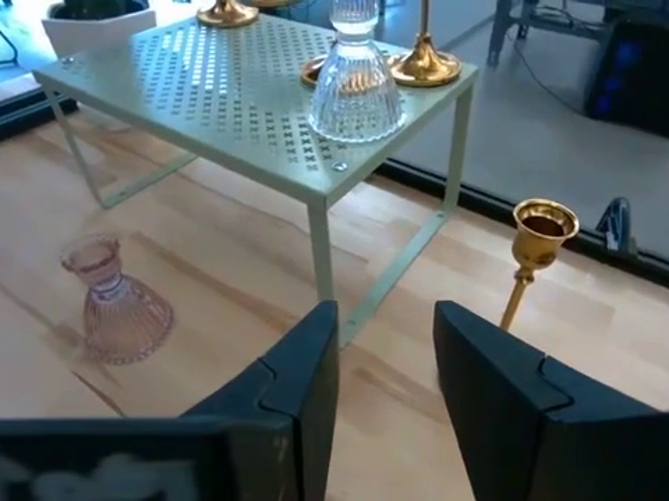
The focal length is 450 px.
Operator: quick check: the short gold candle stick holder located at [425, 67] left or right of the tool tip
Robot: right
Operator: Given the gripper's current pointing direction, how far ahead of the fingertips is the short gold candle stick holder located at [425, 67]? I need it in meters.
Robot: 0.303
